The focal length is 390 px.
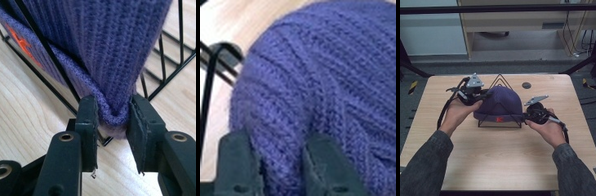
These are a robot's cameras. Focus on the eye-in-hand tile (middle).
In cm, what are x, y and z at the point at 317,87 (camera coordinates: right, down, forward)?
(0.5, -0.3, 11.2)

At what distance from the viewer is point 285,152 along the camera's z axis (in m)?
0.094

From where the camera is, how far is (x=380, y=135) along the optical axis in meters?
0.114

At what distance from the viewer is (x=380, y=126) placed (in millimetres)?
113

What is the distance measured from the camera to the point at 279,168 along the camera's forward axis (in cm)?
9.1

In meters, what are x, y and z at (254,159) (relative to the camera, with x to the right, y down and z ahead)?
(-0.011, 0.015, 0.094)

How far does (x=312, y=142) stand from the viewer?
9.8cm

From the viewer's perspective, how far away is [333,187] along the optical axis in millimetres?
79

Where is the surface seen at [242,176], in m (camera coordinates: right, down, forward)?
(-0.012, 0.017, 0.081)

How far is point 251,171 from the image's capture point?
8.5 centimetres

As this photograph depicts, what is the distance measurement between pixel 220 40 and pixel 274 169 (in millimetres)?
371

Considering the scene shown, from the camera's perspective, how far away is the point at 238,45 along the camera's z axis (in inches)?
17.14

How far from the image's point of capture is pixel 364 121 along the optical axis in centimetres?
11.2
